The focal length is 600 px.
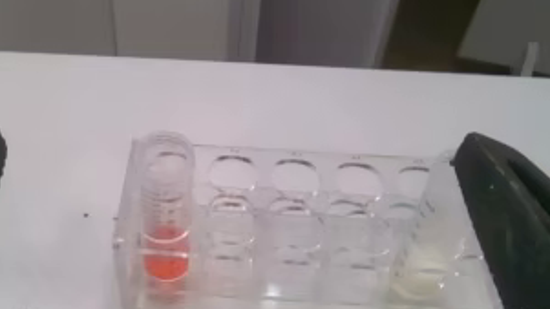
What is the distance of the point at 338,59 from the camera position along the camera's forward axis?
126.8 centimetres

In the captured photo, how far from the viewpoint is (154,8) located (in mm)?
1116

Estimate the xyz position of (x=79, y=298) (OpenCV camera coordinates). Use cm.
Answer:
(-12.0, 8.9, 34.9)

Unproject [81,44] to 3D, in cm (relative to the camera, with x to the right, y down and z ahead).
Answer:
(-44.5, -25.2, 131.8)

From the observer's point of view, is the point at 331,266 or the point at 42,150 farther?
the point at 42,150

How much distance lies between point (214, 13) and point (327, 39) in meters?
0.318

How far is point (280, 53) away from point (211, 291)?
105.1cm

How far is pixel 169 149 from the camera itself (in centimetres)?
33.3

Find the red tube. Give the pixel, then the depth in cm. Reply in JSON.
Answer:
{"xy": [165, 220], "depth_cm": 33.1}

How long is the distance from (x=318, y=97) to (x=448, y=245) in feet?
0.627

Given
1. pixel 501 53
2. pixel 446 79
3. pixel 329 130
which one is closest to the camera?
pixel 329 130

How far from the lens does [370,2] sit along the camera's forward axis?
1146mm

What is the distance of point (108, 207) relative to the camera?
0.398 m

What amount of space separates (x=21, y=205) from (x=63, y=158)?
50mm

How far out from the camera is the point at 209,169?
0.355 metres

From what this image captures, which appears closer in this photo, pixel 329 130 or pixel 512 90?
pixel 329 130

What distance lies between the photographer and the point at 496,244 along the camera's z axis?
115 mm

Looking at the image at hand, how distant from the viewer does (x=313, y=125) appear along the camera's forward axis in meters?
0.477
